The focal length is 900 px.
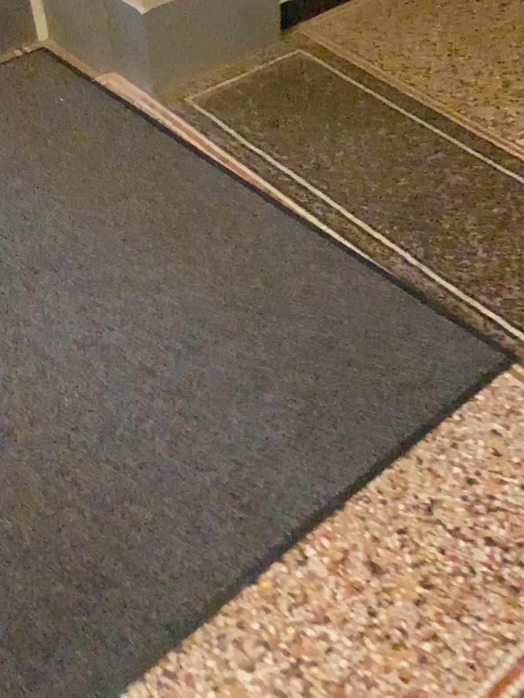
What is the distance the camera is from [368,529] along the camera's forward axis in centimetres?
174

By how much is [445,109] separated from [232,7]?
76 cm

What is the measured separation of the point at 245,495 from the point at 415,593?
1.24 ft

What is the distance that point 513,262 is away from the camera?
2.26 metres

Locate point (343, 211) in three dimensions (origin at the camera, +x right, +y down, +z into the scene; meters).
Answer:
(0.22, -0.37, 2.42)

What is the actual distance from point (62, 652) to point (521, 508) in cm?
89

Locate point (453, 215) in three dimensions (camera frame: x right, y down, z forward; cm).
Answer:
(52, -36, 240)

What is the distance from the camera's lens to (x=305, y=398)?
1.96 metres

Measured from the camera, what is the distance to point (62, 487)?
1.82 metres

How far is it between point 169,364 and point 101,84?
4.17 ft

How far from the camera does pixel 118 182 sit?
252cm

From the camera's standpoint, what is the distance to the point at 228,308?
7.07 ft

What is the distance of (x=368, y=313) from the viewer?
7.00ft

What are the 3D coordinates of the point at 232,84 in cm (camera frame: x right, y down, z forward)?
(-9, -85, 286)

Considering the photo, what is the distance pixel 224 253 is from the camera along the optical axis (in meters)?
2.30

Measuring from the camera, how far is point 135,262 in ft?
7.49

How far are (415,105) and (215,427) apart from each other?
1.40 m
